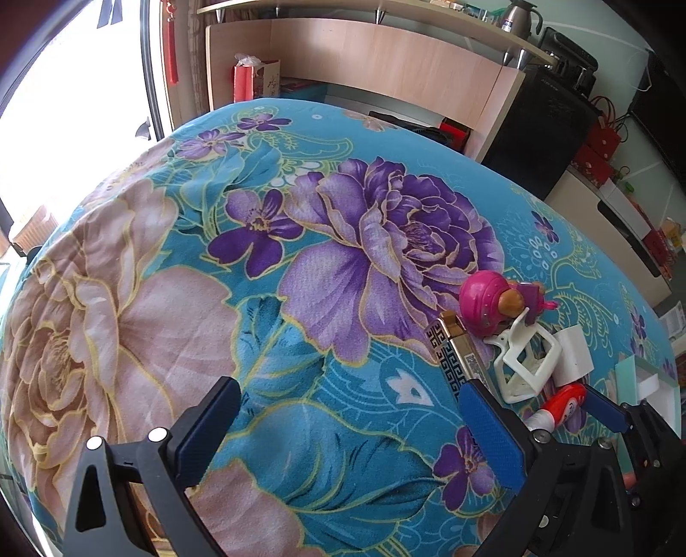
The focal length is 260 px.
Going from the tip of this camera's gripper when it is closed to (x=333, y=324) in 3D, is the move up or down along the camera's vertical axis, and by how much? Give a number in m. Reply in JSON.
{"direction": "up", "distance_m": 0.022}

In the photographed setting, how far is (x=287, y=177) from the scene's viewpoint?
0.672ft

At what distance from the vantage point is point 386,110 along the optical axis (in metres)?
1.22

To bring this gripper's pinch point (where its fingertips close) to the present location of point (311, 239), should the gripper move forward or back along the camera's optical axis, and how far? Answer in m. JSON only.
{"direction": "forward", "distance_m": 0.047}

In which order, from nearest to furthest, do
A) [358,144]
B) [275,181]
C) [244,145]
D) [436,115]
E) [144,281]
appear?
[144,281] < [275,181] < [244,145] < [358,144] < [436,115]

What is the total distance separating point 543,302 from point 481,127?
3.438 feet

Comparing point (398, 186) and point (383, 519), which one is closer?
point (383, 519)

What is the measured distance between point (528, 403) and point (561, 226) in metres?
0.26

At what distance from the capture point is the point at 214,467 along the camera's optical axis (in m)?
0.10

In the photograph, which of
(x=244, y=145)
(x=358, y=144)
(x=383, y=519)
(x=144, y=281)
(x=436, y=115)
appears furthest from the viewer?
(x=436, y=115)

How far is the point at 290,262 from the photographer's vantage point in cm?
16.6

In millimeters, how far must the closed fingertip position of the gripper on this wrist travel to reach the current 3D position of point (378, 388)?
21

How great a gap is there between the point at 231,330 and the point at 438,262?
5.93 inches

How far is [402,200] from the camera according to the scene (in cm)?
21.8

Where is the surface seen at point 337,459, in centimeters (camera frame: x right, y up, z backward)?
(-0.5, -7.7, -11.3)

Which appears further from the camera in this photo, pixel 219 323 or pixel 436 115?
pixel 436 115

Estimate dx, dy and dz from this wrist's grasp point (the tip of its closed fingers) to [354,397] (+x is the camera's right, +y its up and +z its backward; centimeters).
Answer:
(0.4, -1.5, 0.0)

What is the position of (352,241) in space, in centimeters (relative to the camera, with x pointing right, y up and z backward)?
(0.3, 4.3, -18.2)

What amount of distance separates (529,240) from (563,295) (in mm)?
69

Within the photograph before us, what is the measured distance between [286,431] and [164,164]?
26.3cm

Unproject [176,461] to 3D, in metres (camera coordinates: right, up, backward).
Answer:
(-0.052, -0.049, -0.057)

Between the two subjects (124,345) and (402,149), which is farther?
(402,149)

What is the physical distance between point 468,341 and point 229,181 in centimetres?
21.3

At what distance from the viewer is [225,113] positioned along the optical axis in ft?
0.89

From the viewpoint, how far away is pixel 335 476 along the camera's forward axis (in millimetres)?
108

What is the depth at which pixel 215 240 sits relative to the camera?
0.533 feet

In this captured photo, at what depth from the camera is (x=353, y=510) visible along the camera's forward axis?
9.9 centimetres
